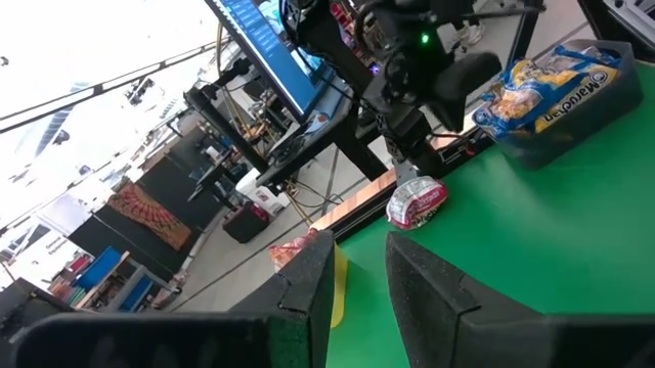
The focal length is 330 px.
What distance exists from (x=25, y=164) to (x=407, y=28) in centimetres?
548.4

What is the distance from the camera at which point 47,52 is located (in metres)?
2.966

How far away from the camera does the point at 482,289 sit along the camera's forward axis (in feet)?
0.219

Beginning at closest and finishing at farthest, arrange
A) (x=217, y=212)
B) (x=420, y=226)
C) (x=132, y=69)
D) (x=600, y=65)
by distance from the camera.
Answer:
(x=600, y=65) → (x=420, y=226) → (x=132, y=69) → (x=217, y=212)

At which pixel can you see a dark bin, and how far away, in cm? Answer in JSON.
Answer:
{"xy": [573, 133], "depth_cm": 47.5}

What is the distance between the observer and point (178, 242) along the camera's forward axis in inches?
208.50

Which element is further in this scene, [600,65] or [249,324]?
[600,65]

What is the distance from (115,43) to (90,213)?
2.489 metres

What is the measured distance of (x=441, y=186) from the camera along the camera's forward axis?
57.0 cm

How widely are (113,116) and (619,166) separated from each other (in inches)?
220.70

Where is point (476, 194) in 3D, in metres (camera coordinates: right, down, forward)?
(0.249, 0.013, 0.565)

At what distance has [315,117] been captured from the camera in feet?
3.955

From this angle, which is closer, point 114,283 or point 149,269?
point 114,283

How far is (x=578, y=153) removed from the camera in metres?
0.470

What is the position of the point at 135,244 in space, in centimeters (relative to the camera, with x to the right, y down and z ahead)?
(-291.3, 86.0, 492.3)

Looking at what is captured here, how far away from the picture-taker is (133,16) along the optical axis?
3.627 meters

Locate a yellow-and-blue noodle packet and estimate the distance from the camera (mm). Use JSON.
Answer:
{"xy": [541, 87], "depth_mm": 465}

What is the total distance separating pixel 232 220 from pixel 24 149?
273.6 cm

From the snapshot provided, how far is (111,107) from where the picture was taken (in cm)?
464.4
